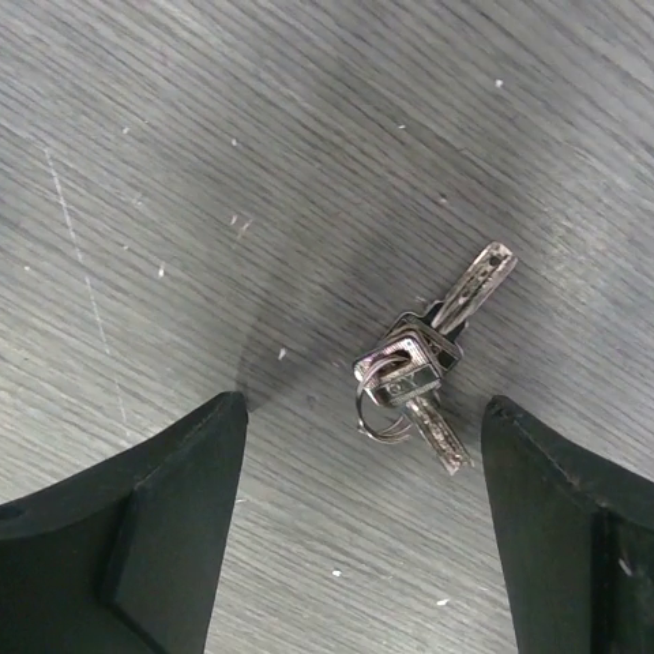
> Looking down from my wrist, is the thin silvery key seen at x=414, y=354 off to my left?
nope
